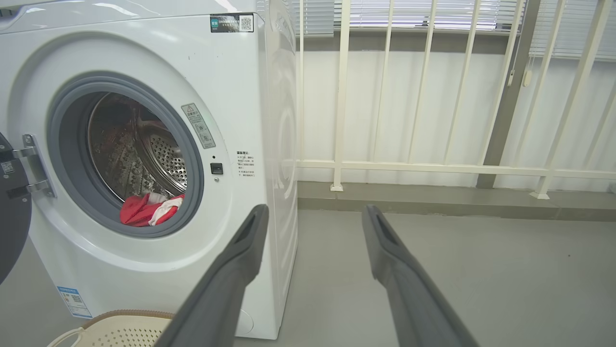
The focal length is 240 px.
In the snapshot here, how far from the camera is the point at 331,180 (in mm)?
1434

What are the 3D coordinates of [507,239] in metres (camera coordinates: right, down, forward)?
(0.874, 0.214, 1.006)

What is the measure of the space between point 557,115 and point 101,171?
1.928m

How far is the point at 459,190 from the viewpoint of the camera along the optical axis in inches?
53.38

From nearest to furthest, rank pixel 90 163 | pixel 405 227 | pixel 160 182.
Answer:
pixel 90 163 → pixel 160 182 → pixel 405 227

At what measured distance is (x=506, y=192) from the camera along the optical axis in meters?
1.340

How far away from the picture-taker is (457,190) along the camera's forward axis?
137.0 centimetres

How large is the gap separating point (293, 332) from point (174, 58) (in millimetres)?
649

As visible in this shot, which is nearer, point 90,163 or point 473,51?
point 90,163

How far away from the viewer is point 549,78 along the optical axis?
1.112m

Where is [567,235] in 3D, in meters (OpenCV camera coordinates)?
(1.179, 0.208, 1.015)

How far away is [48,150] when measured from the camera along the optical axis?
44.2 centimetres

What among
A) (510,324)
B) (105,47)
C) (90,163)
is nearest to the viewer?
(105,47)

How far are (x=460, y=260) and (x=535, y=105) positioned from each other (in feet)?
2.906

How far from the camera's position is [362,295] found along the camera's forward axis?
727 mm

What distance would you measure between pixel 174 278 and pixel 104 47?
452 millimetres

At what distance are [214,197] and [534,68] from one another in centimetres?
161.9

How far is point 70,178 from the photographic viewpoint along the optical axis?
0.468m

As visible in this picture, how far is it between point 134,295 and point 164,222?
8.88 inches

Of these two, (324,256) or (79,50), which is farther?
(324,256)

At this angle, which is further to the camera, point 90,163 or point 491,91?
point 491,91

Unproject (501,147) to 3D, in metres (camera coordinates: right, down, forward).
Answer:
(1.090, -0.240, 1.301)

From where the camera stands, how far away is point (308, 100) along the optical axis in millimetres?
1281
